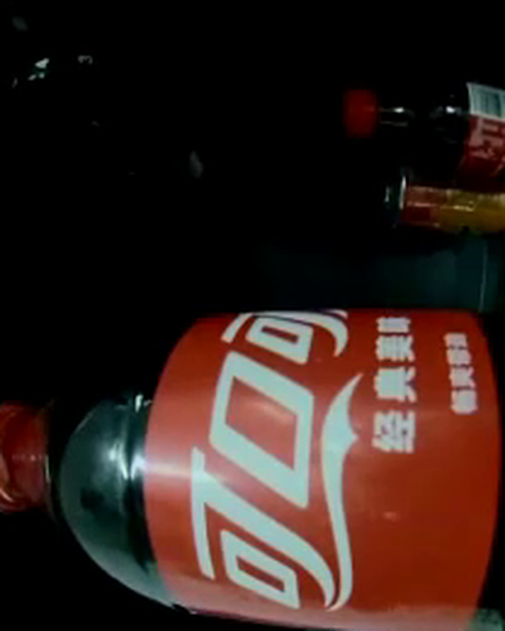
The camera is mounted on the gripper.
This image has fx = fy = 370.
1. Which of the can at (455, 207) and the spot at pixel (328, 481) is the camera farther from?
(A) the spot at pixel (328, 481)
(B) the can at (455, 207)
B
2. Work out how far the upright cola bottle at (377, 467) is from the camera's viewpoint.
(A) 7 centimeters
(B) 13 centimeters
A
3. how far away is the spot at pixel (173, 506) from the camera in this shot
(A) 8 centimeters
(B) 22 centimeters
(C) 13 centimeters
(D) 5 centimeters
A
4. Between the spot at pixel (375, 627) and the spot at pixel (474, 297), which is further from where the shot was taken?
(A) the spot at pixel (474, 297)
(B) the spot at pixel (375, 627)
A
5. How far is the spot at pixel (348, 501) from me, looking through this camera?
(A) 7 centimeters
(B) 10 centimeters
A
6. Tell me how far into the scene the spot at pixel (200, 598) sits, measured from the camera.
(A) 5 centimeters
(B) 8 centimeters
B
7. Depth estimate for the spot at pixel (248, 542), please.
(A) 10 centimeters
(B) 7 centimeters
B
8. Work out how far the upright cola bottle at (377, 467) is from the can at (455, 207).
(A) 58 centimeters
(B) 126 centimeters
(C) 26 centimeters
C
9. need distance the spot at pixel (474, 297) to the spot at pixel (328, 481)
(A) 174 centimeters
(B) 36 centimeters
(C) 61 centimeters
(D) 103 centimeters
B
